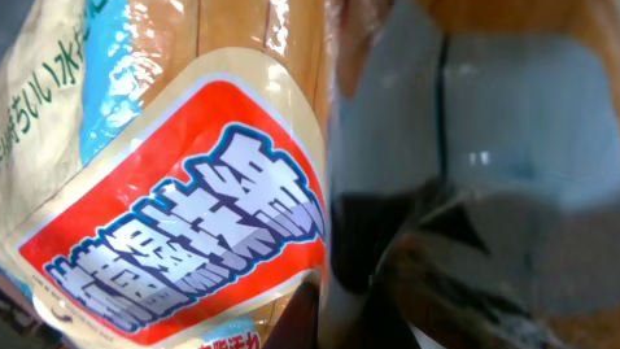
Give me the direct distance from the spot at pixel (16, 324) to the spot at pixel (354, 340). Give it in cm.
~15.4 centimeters
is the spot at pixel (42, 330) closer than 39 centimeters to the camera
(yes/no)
Yes
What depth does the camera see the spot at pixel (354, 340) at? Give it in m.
~0.077 meters
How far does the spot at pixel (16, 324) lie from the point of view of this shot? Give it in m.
~0.169 meters
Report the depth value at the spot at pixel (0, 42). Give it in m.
~0.127 meters
